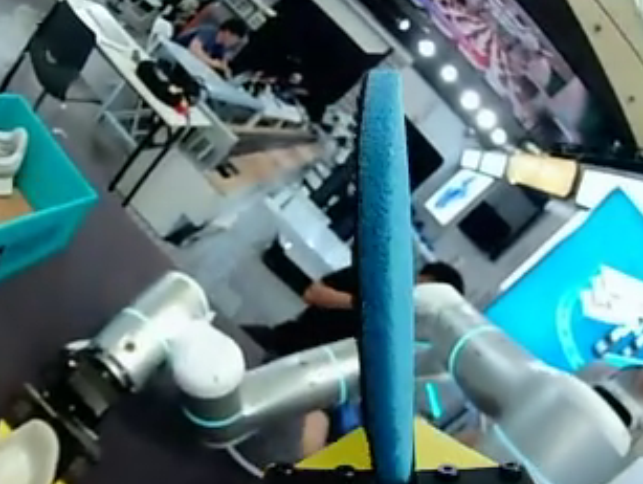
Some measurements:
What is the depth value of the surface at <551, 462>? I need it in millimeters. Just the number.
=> 314
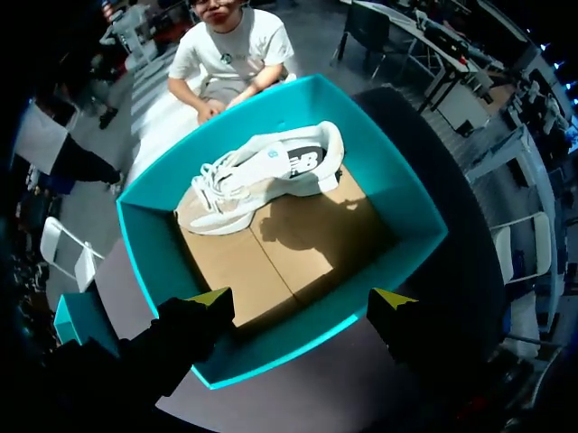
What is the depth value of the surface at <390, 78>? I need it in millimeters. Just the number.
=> 1411
